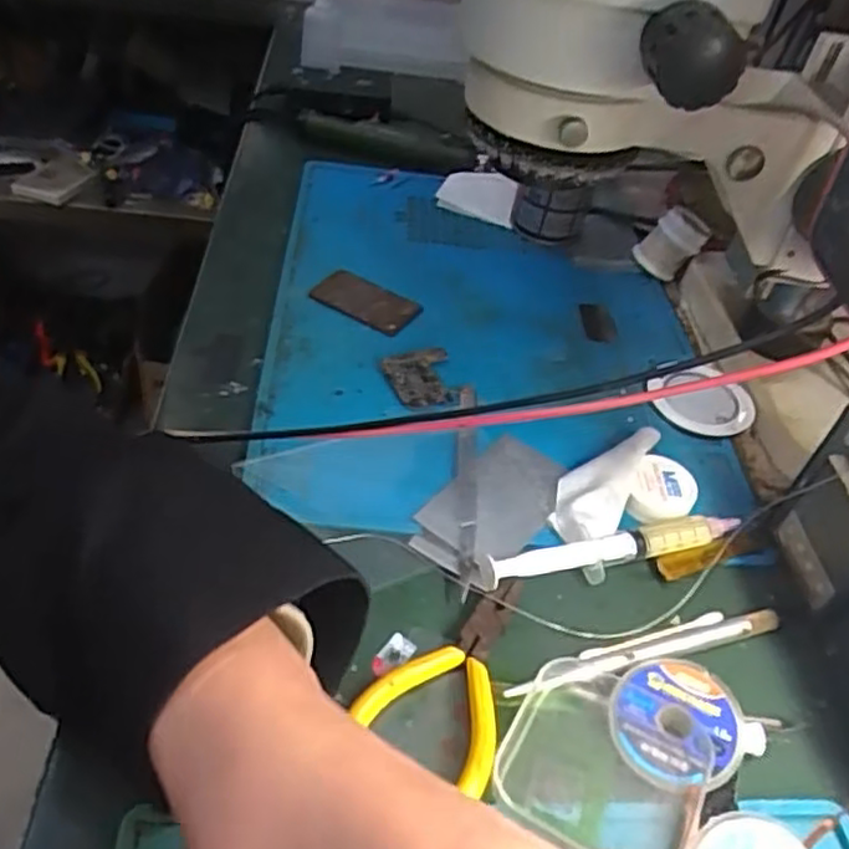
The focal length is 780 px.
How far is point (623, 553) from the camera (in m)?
0.334
